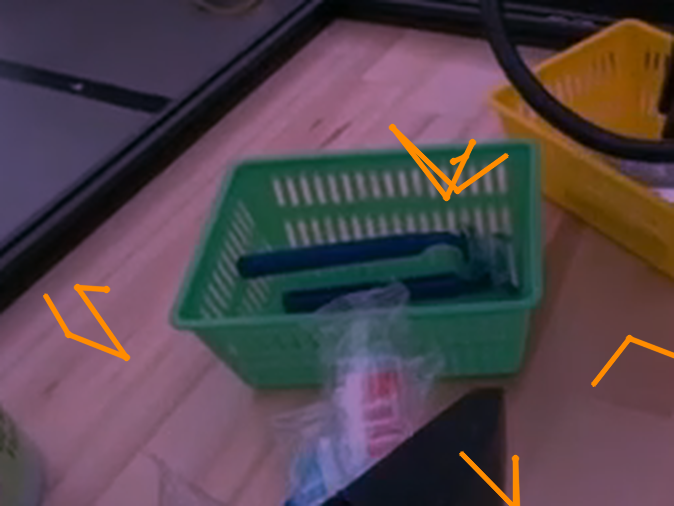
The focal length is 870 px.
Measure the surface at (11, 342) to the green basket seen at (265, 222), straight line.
13.9 cm
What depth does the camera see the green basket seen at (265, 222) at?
45.3 cm
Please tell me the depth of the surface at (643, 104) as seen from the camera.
48.8 cm
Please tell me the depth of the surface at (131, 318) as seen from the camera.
46.9 cm
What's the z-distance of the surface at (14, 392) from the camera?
44.7 cm
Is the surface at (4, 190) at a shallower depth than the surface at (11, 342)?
nope
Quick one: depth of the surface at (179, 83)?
249.8 cm
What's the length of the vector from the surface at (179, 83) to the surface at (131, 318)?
210.8 cm
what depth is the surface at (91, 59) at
271.0 cm
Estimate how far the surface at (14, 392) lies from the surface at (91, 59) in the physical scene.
240.2 cm
